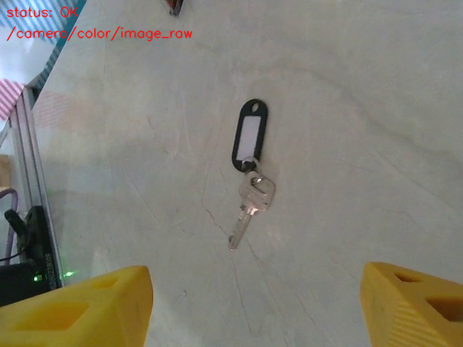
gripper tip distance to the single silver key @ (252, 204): 0.117m
